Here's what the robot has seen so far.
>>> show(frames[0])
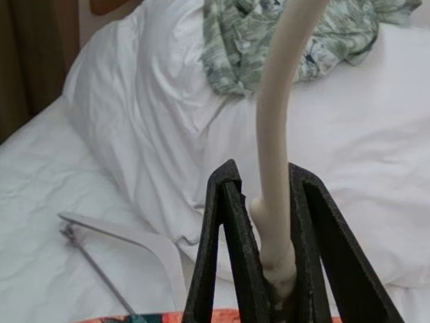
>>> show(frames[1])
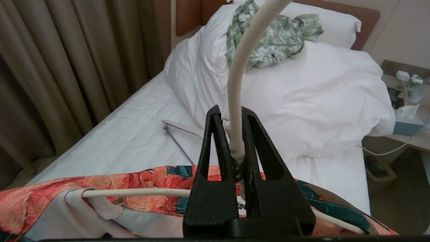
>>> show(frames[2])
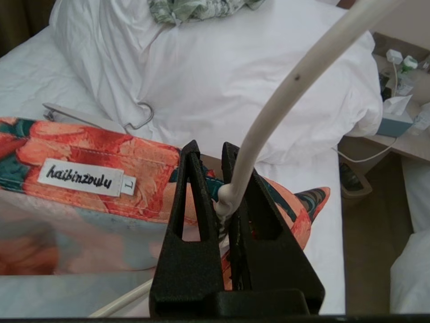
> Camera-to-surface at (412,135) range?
The camera is 133.6 cm from the surface at (412,135).
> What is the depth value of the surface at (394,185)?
The camera is 162.2 cm from the surface at (394,185).
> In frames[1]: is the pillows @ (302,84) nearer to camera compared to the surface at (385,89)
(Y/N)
Y.
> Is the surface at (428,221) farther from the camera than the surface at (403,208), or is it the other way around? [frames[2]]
the surface at (403,208)
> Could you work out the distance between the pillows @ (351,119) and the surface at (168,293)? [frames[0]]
About 45.3 cm apart.
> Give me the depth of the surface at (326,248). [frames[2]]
Close to 76.4 cm.
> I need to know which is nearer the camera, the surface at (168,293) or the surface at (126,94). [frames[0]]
The surface at (168,293).
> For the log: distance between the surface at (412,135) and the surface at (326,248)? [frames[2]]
The distance is about 88.9 cm.
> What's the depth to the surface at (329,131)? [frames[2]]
Roughly 86.0 cm.
